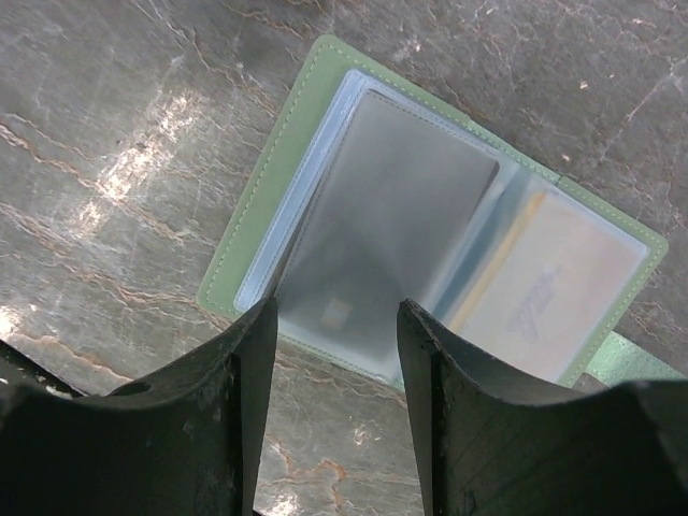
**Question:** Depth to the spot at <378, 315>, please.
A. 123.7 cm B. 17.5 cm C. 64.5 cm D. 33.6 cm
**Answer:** B

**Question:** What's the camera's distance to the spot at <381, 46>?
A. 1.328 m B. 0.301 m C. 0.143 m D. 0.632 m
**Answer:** C

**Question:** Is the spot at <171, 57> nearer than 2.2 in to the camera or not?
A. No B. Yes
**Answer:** A

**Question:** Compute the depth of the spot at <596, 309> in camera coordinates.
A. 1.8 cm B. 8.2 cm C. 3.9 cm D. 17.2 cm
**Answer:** D

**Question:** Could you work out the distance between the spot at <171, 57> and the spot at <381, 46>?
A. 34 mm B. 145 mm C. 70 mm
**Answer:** C

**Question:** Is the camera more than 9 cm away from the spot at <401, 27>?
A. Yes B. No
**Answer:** A

